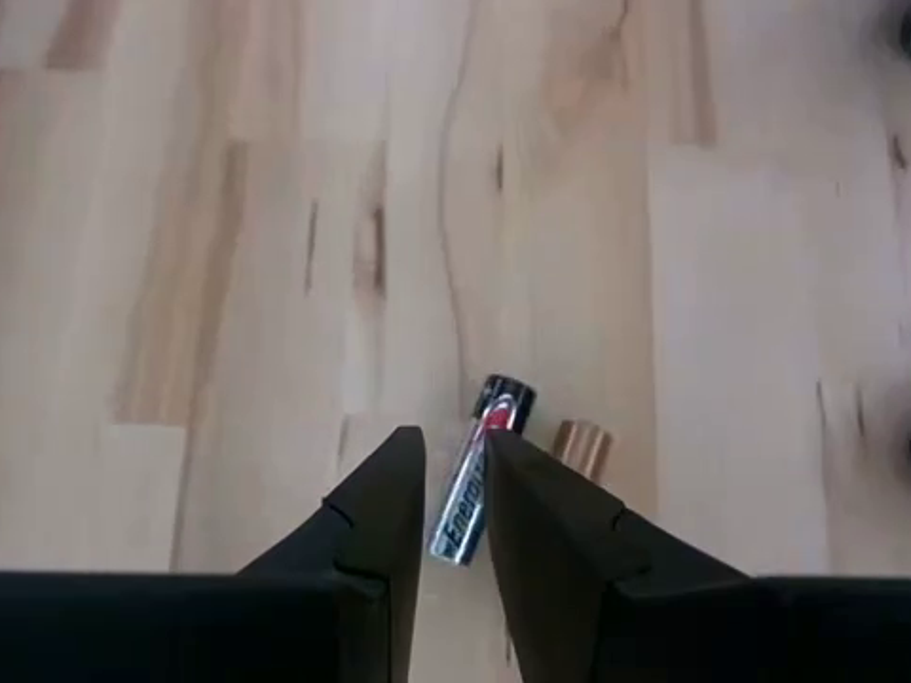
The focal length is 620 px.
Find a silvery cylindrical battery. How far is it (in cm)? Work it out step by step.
Location: (503, 401)
Opposite edges: (443, 560), (514, 380)
Apparent span = sqrt((514 - 443)^2 + (560 - 380)^2) = 193 px
Actual span ≈ 5.0 cm
Depth = focal length * actual span / apparent span = 620 * 5.0 / 193 = 16.1 cm
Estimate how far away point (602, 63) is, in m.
0.19
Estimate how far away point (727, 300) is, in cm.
17.4
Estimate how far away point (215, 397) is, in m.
0.18
